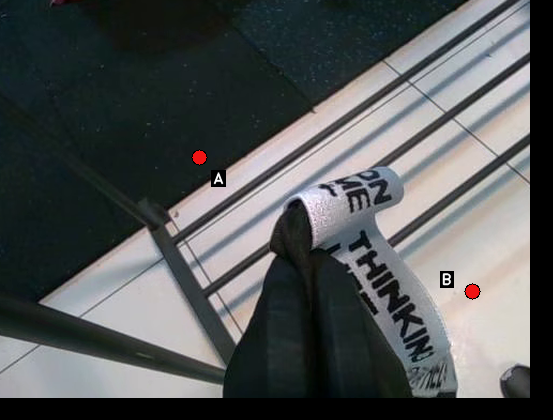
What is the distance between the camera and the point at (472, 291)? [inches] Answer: 26 inches.
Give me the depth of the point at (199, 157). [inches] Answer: 34 inches.
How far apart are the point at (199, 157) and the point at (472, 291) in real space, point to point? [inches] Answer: 21 inches.
